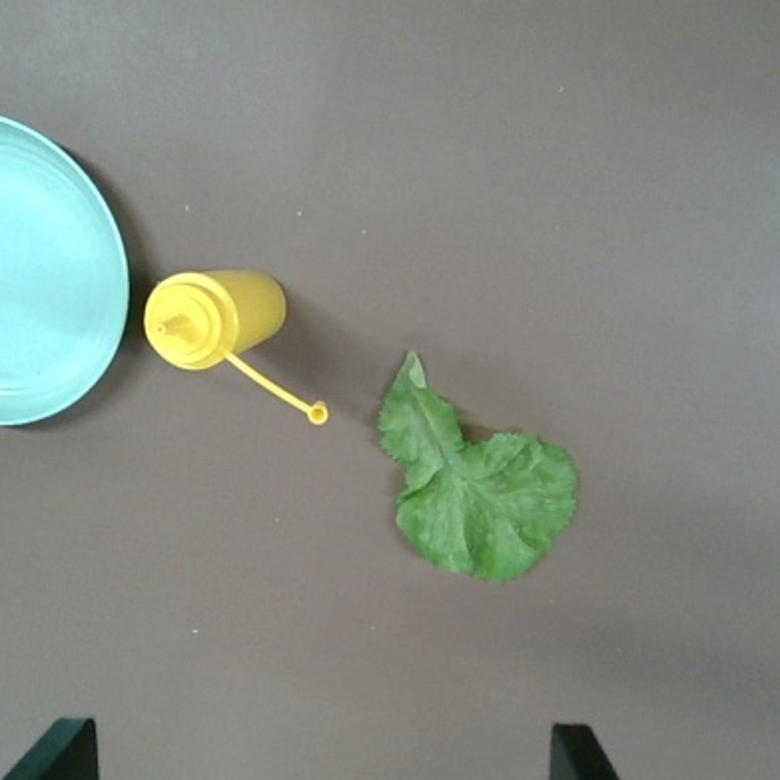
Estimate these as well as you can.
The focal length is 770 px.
Q: lateral offset of the yellow squeeze bottle near (206, 318) from the end effector's fingertips. No need to be exact.
A: 7cm to the left
Q: lateral offset of the green lettuce leaf near (481, 507) from the end effector's fingertips. No need to be exact.
A: 8cm to the right
Q: Determine the axial distance between the fingertips and the green lettuce leaf near (481, 507). No need to be exact.
A: 37cm
Q: wrist camera vertical offset from the gripper's centerline to the yellow squeeze bottle near (206, 318)
No need to be exact.
A: 10cm up
